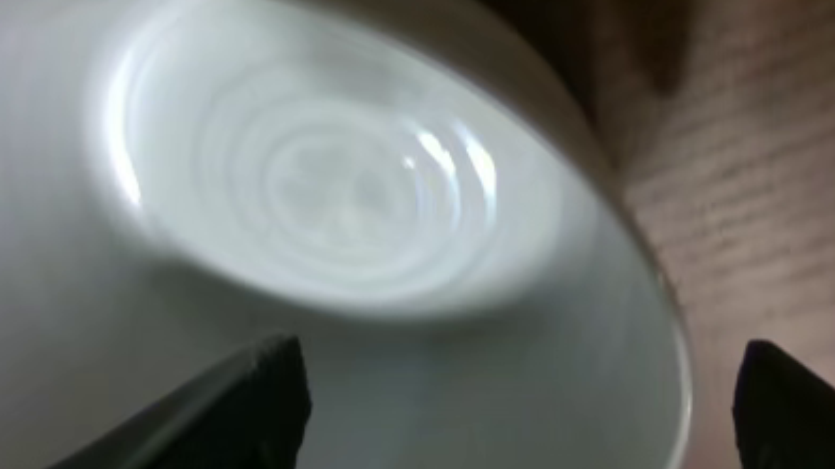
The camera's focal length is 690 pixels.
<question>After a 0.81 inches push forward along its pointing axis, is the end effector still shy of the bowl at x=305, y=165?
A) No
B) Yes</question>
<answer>B</answer>
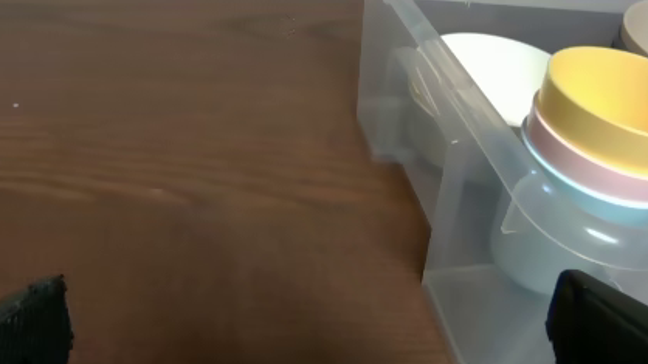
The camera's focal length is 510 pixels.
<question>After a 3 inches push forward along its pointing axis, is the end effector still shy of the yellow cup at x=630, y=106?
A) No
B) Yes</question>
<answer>B</answer>
